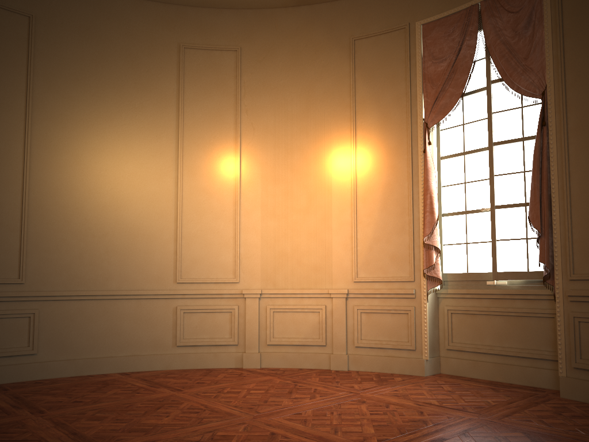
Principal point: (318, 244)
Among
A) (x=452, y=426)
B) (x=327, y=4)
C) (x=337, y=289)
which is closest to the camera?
(x=452, y=426)

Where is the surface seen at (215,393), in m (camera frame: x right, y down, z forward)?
(-0.89, 1.30, 4.43)

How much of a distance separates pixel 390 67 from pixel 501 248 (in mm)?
2349

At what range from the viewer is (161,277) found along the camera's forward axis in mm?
5777

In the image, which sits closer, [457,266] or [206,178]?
[457,266]

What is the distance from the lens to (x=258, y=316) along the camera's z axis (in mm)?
5830

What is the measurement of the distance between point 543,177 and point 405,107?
1.76m

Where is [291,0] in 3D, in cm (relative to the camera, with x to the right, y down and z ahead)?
(-31, -286, 599)

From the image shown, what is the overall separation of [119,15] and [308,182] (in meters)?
2.88

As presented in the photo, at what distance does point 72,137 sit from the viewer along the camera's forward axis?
5.50m

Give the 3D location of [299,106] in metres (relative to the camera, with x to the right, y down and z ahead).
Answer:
(-0.21, -1.63, 6.01)

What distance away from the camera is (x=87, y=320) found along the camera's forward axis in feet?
17.9

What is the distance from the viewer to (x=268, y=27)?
6136 millimetres

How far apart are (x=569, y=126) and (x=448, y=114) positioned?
1.47m

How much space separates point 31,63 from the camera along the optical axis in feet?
17.4

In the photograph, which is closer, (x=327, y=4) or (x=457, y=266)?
(x=457, y=266)

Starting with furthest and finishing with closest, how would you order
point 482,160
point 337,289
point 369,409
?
point 337,289, point 482,160, point 369,409

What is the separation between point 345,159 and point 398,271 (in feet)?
4.64

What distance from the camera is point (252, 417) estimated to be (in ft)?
11.9

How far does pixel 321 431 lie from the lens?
3276 millimetres

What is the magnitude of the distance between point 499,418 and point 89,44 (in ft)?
18.2

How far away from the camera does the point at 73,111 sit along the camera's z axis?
18.1 feet
